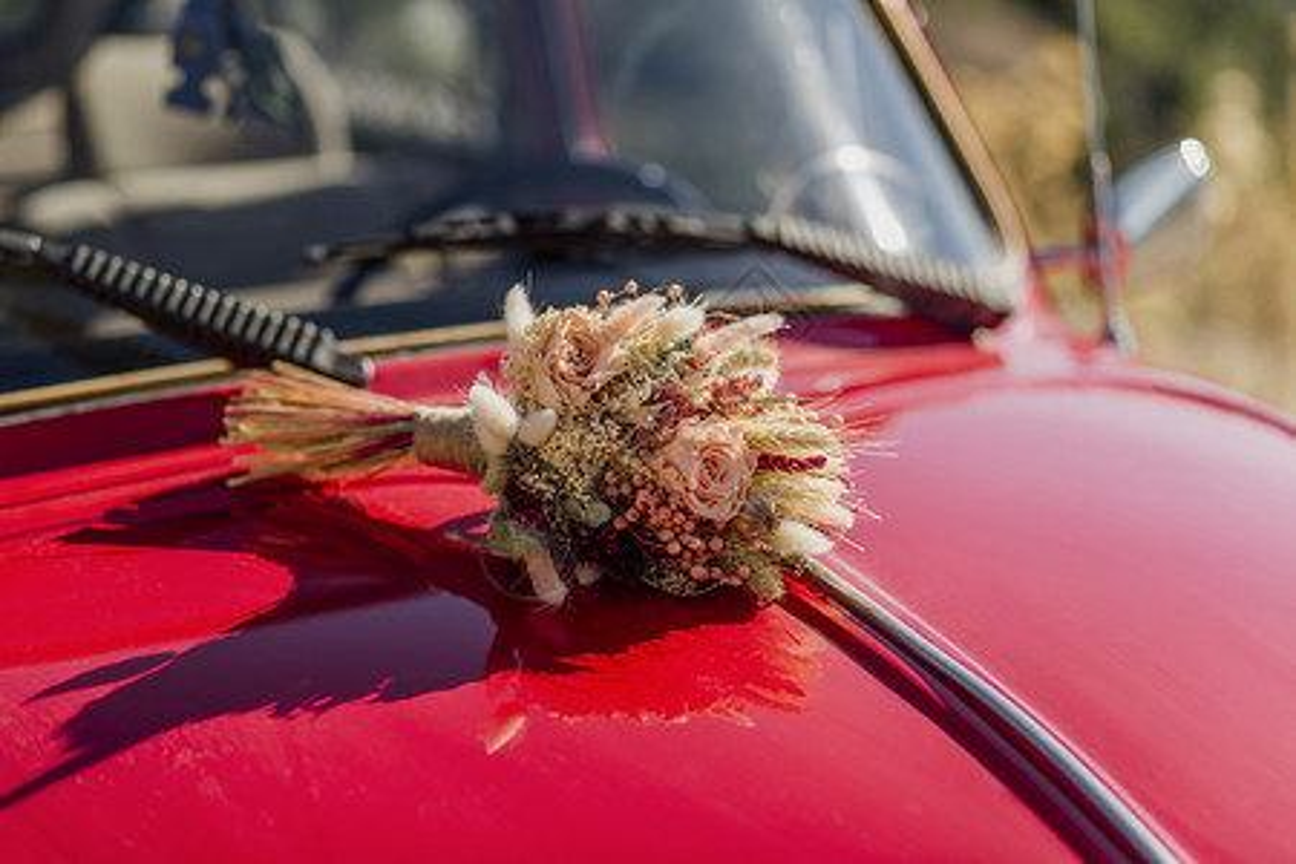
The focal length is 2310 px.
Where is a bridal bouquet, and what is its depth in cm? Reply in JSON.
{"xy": [594, 444], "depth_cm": 122.7}
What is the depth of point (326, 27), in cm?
181.9
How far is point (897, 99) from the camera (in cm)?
184.6
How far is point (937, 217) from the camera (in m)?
1.791
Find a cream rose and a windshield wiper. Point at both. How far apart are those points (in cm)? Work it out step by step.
Cream rose: pixel (707, 468), depth: about 119.6 cm
Windshield wiper: pixel (704, 231), depth: about 158.1 cm
Gap in the image plane: about 15.6 cm
Depth gap = 158.1 - 119.6 = 38.5 cm
Straight-line distance = sqrt(gap in the image plane^2 + depth gap^2) = sqrt(15.6^2 + 38.5^2) = 41.5 cm
